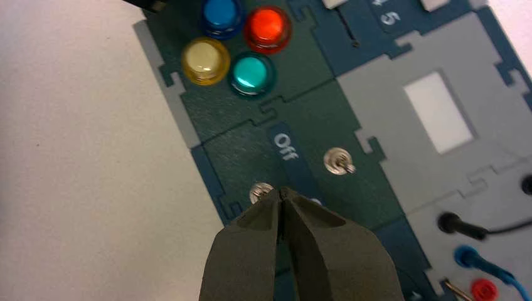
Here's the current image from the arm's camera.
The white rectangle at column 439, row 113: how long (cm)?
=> 5.0
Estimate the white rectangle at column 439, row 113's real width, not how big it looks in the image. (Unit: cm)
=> 2.5
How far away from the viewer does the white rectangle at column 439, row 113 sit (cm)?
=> 17.2
